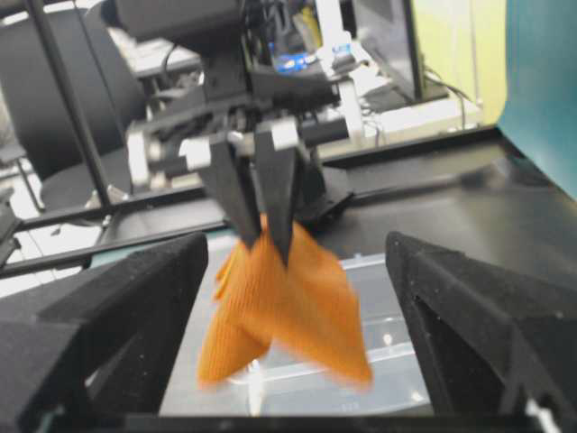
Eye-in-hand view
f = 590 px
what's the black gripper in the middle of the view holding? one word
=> Cloth
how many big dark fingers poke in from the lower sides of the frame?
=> There are two, one on each side.
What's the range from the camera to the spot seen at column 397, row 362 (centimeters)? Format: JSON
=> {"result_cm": 46.6}
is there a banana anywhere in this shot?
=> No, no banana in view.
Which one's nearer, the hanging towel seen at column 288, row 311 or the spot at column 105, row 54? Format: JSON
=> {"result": "hanging towel seen at column 288, row 311"}
